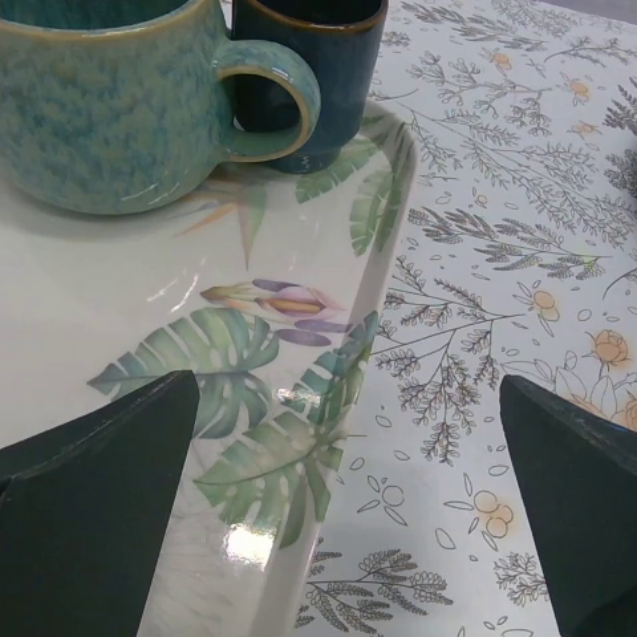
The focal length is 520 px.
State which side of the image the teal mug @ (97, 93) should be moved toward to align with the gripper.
right

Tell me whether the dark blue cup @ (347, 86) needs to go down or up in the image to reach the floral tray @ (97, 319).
down

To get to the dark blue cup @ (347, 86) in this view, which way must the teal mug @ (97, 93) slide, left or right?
right

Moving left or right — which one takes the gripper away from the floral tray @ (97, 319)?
right

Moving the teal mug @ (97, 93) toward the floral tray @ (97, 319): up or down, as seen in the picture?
down

